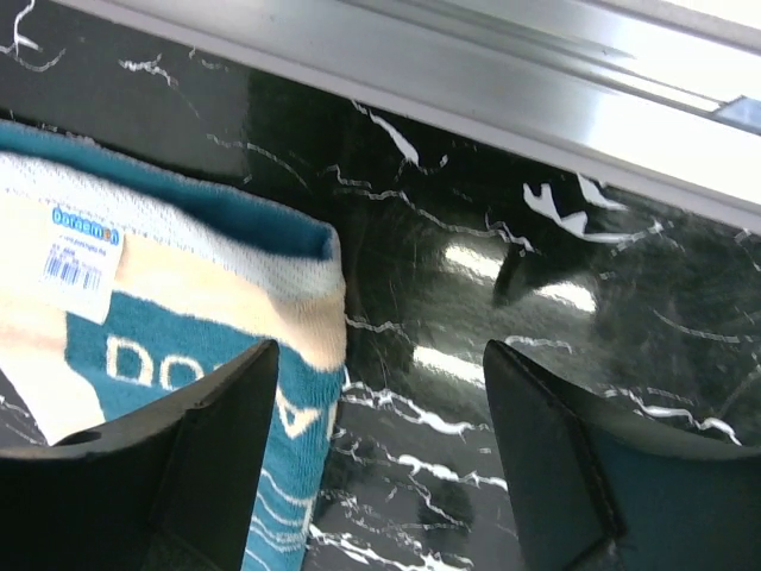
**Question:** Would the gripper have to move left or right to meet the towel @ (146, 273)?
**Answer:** Left.

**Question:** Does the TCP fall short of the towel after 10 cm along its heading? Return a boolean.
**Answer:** False

